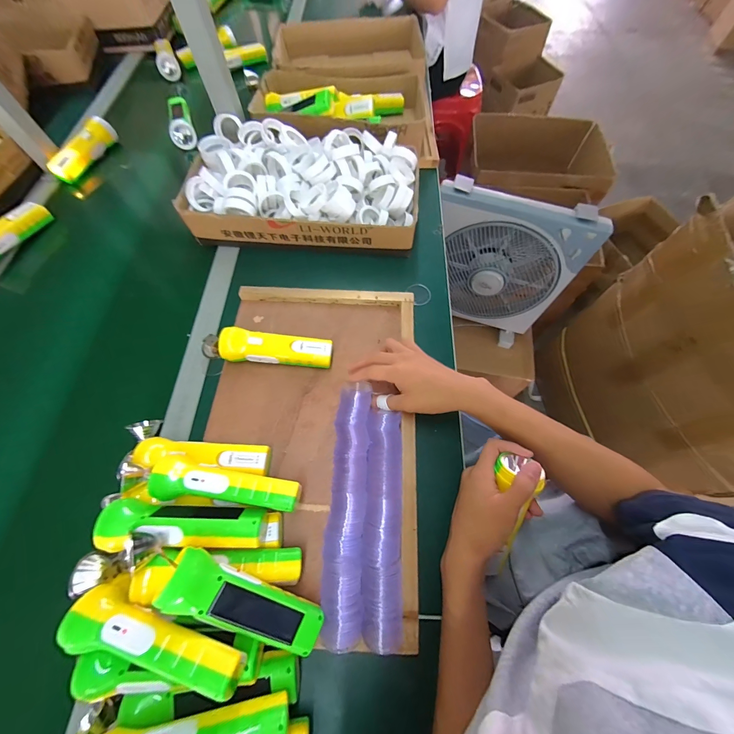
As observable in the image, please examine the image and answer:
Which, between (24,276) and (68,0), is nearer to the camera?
(24,276)

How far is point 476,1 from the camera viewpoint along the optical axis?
99.8 centimetres

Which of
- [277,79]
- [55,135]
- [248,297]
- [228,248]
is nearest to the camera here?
[248,297]

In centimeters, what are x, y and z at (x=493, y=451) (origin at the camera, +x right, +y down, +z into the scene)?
(15.0, 10.0, 36.8)

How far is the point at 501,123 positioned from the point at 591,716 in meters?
1.98

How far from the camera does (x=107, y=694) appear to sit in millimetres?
285

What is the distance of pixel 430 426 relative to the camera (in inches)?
18.31

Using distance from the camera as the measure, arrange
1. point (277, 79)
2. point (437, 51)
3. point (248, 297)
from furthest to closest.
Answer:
point (437, 51)
point (277, 79)
point (248, 297)

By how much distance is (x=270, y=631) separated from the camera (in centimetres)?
30.6

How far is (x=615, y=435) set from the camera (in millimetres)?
828

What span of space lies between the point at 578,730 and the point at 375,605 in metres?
0.21

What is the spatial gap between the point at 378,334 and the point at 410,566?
0.33m

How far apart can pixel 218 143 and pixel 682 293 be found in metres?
0.94

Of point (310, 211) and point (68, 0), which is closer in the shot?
point (310, 211)

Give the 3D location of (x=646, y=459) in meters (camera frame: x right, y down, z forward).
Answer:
(0.688, 0.228, 0.765)

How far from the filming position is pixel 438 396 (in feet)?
1.30

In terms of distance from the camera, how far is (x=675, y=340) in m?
0.64

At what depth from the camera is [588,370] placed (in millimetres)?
892

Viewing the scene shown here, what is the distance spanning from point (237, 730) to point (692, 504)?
0.46 m

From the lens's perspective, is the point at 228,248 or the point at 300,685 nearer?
the point at 300,685

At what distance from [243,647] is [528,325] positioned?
0.96m

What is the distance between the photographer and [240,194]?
20.13 inches

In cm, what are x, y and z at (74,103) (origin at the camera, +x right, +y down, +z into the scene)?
(-79.6, -71.7, 84.6)
